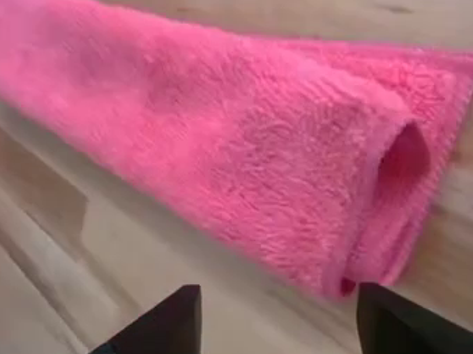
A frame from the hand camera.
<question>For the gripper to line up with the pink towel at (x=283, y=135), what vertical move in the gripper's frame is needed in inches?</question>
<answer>1.2 in up.</answer>
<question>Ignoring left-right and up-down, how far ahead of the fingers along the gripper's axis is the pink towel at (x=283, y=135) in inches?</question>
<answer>2.2 in.</answer>
